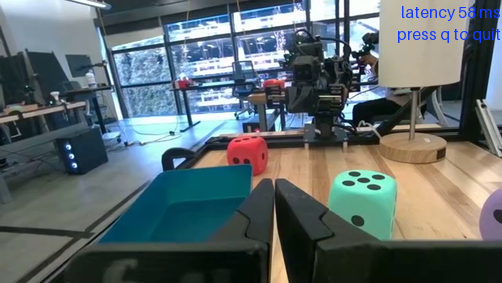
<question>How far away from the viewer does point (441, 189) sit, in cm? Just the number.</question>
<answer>45</answer>
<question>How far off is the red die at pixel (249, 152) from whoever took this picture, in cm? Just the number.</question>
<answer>59</answer>
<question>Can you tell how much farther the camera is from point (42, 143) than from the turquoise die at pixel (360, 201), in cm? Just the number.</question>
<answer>259</answer>
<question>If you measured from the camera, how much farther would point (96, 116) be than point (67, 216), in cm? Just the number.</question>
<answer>233</answer>
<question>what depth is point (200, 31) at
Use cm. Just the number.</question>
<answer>449</answer>
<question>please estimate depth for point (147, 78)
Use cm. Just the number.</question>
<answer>495</answer>
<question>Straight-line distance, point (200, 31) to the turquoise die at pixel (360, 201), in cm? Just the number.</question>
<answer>476</answer>
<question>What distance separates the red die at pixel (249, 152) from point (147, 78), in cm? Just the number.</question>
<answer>499</answer>
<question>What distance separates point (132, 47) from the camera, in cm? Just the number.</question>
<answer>479</answer>
